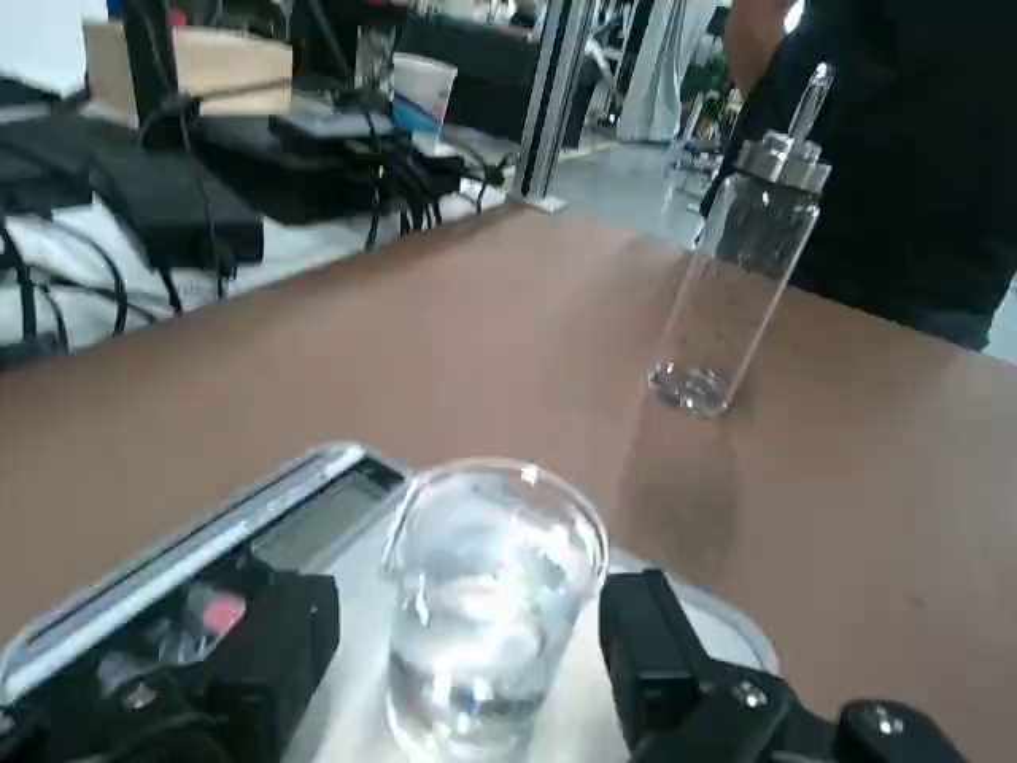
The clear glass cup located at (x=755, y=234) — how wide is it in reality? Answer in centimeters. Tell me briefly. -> 5.8 cm wide.
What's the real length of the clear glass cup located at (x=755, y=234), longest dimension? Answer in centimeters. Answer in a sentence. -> It's 14.8 cm long.
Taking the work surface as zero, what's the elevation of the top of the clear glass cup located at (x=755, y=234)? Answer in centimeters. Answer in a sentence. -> It reaches 14.4 cm.
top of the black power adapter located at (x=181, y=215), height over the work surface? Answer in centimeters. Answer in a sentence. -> Its top is 3.0 cm up.
